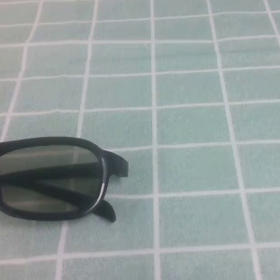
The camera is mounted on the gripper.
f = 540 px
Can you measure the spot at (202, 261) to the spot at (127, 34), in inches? I get 9.5 in.
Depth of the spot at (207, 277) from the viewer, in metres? Maybe 0.272 m.
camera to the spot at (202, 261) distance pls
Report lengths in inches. Somewhere near 11.0 in.
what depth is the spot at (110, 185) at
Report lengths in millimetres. About 329 mm from the camera.
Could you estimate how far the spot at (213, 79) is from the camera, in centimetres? Its depth is about 40.3 cm.
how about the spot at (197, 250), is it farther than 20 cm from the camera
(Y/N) Y.
